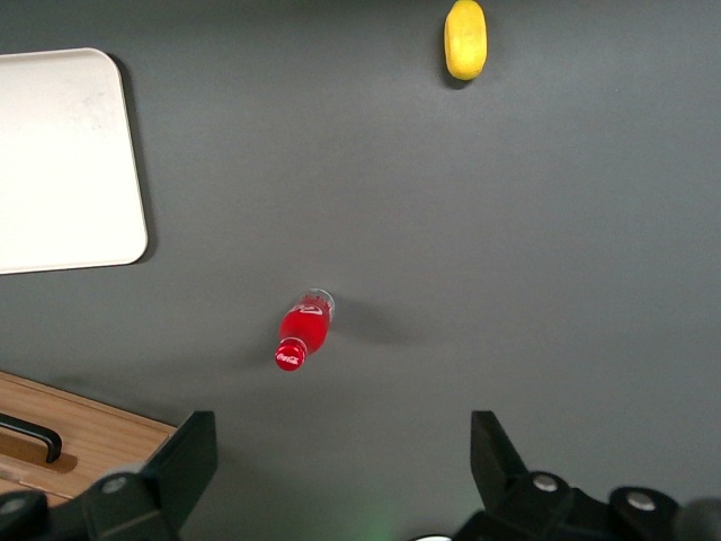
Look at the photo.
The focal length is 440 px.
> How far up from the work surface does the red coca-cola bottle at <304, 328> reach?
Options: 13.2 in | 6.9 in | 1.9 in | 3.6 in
6.9 in
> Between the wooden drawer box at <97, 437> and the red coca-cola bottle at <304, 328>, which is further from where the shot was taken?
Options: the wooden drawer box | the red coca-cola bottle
the wooden drawer box
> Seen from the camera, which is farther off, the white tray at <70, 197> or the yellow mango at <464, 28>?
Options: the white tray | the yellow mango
the white tray
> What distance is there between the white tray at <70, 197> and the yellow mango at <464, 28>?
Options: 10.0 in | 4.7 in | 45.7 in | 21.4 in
21.4 in
